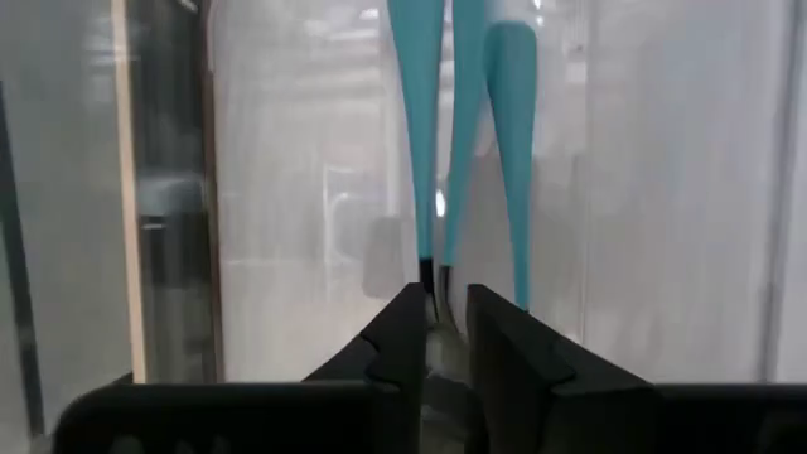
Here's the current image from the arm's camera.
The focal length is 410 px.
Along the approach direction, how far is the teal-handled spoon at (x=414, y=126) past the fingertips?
The teal-handled spoon at (x=414, y=126): 3.3 centimetres.
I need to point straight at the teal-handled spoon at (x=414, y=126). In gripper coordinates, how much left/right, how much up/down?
It's 0.8 centimetres to the left and 4.3 centimetres up in the gripper's frame.
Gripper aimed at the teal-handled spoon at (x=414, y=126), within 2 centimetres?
Nope
